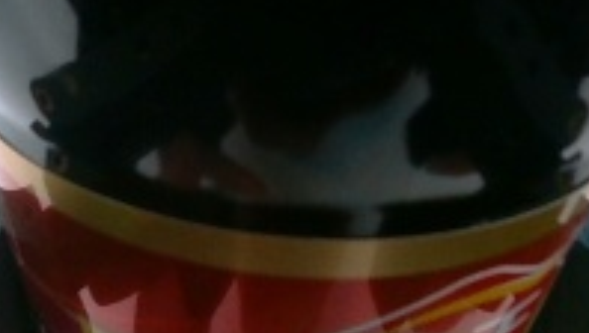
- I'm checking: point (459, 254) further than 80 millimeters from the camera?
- No.
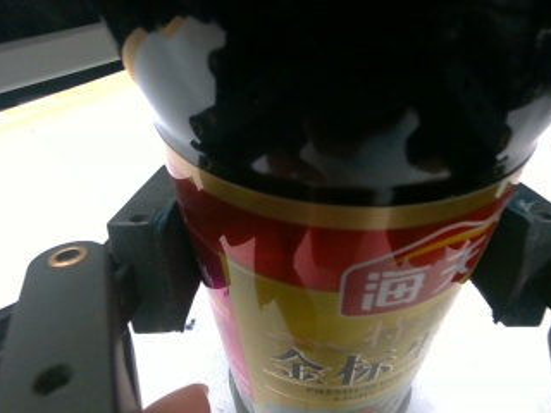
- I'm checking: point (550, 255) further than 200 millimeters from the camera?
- No.
